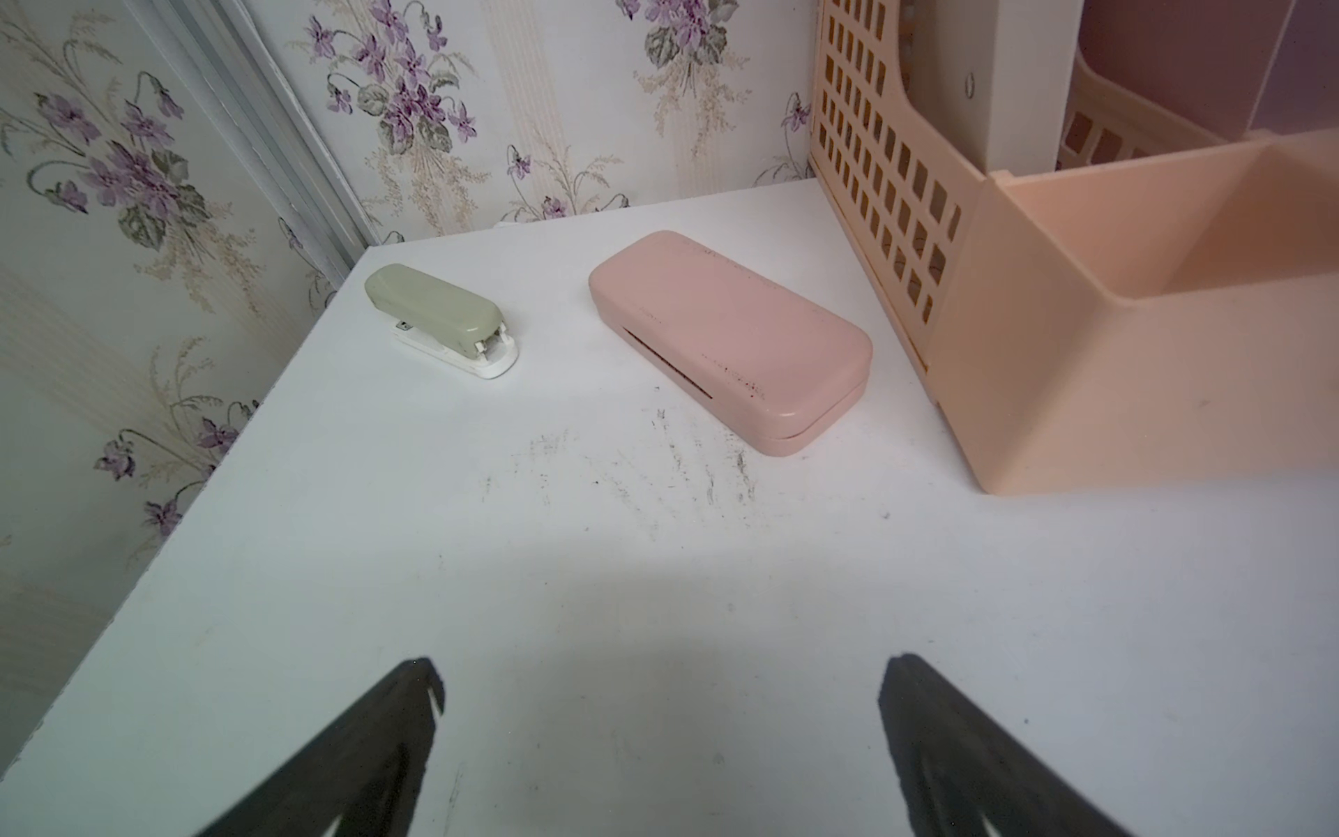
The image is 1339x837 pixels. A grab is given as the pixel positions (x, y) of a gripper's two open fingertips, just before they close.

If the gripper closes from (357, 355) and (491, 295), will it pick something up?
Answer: Yes

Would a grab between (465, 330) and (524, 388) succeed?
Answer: No

